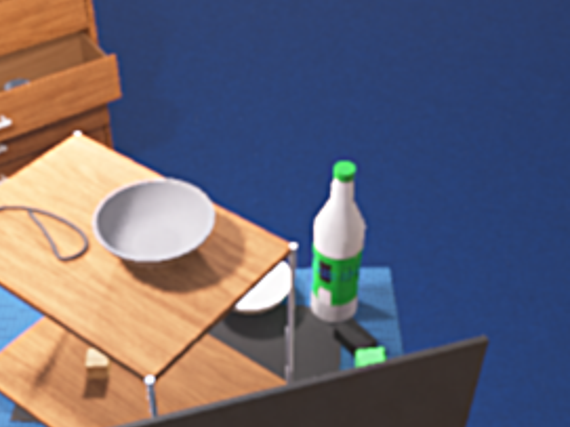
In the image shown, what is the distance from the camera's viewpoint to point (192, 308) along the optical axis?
1111 mm

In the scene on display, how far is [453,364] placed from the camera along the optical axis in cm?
92.2

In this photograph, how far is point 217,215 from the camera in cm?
124.0

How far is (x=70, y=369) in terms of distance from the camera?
140.9 centimetres

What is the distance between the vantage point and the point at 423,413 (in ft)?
3.169

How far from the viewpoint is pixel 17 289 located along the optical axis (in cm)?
113.0

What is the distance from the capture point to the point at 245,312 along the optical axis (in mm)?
1489

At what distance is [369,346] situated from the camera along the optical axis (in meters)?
1.441

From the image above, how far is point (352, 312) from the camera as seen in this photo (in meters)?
1.516
